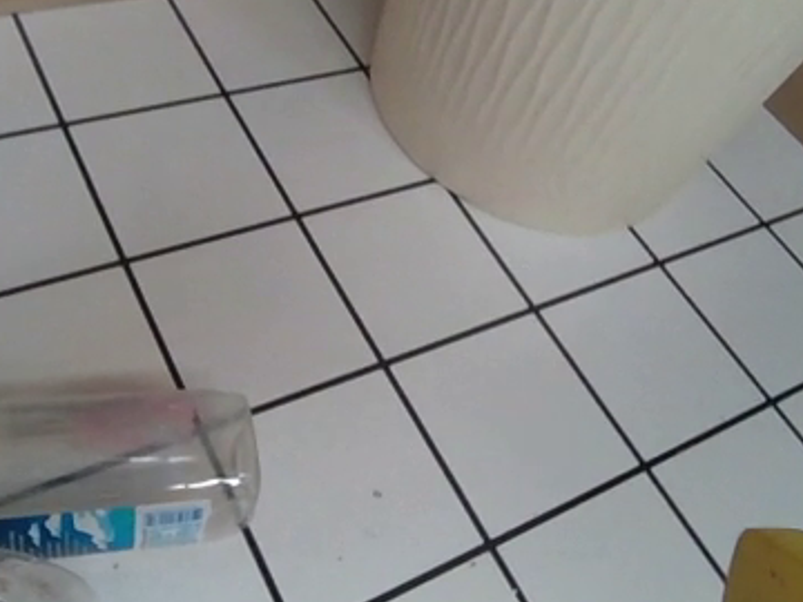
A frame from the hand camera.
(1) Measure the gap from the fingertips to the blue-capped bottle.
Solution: about 308mm
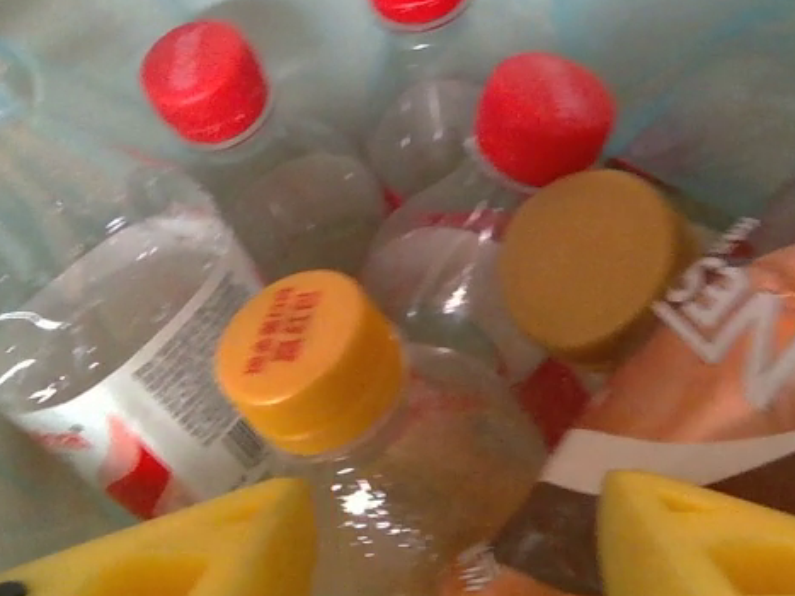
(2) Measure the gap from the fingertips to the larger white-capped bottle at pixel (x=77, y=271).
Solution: about 95mm
